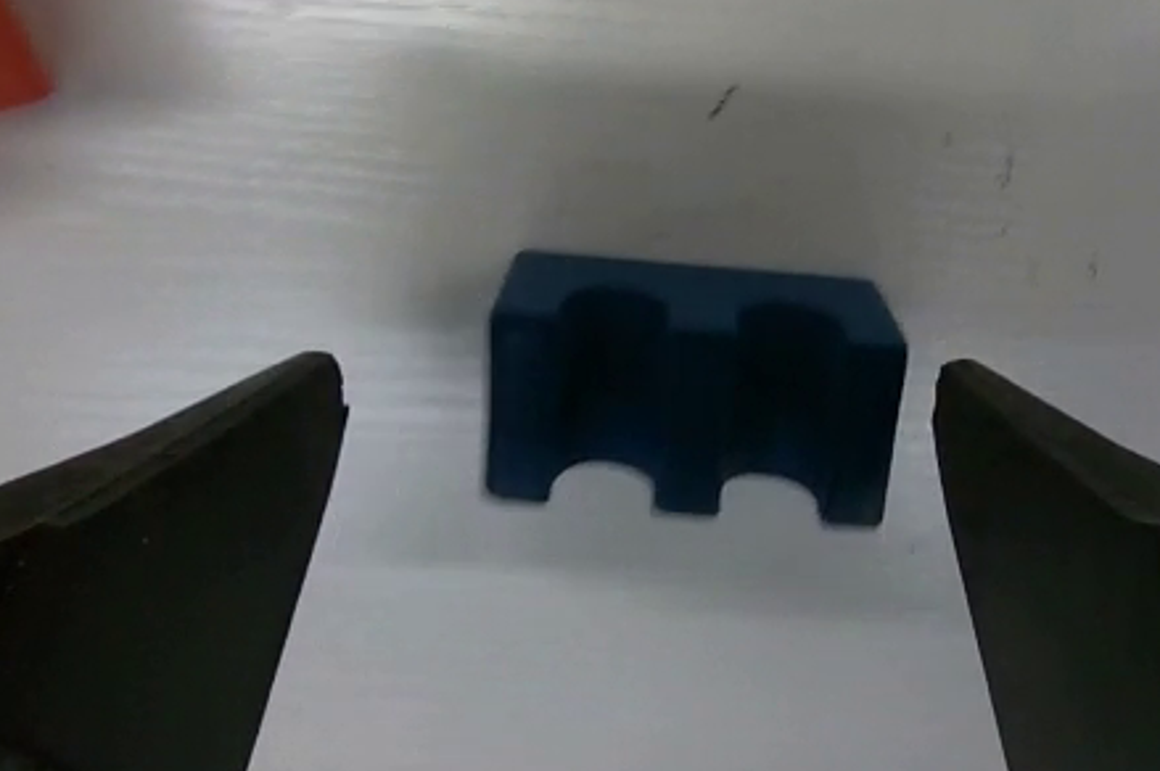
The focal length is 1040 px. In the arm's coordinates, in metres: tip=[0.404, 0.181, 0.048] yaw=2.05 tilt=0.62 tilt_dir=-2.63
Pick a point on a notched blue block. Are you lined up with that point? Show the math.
Notched blue block: pixel (693, 376)
Going straight down, the gripper lands at: (634, 376)
Offset right in the image ~ 0.009 m
Offset up in the image ~ 0.002 m
Image right, in the arm's axes = (cos(yaw), sin(yaw)) = (cos(2.05), sin(2.05)) = (-0.461, 0.887)
Image up, in the arm's axes = (-sin(yaw), cos(yaw)) = (-0.887, -0.461)
Move = offset right * image right + offset up * image up = 0.009 * (-0.461, 0.887) + 0.002 * (-0.887, -0.461) = (-0.006, 0.007) m
New position = tip + move = (0.404, 0.181) + (-0.006, 0.007) = (0.398, 0.188) m
Distance to move = sqrt((-0.006)**2 + 0.007**2) = 0.009 m
Lined up (within 0.02 m)? 0.009 < 0.02, so yes
